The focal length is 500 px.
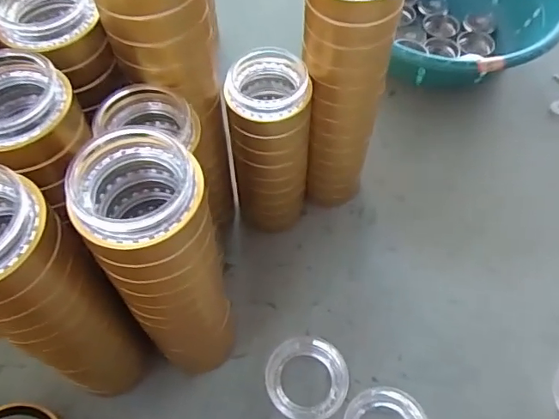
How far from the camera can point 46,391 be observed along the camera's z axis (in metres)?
0.441

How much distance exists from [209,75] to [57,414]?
31.3cm

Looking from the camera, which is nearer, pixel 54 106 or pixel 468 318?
pixel 54 106

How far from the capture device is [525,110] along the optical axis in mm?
613

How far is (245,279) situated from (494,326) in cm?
24.3

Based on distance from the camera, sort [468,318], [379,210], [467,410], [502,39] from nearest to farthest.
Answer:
[467,410] → [468,318] → [379,210] → [502,39]

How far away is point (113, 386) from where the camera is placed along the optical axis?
0.436m

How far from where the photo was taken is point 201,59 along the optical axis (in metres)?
0.352

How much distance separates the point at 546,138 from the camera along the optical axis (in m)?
0.594

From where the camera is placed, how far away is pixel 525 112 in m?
0.612

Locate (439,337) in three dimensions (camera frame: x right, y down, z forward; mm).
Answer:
(151, 121, 482)

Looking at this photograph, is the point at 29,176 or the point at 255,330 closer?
the point at 29,176

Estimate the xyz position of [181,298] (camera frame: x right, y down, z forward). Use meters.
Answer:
(-0.061, 0.056, 0.309)

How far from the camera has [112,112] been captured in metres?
0.309

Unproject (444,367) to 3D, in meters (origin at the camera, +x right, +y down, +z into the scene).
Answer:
(0.151, 0.146, 0.467)

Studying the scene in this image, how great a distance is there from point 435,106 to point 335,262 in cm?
24.5

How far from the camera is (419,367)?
0.465 metres

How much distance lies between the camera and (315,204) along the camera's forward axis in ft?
1.801

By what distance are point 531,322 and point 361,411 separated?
0.640 ft

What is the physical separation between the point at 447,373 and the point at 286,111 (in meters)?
0.282

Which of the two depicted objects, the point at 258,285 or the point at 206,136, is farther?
the point at 258,285

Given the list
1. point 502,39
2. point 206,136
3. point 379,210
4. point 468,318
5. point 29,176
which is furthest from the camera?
point 502,39

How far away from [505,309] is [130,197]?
0.383 meters
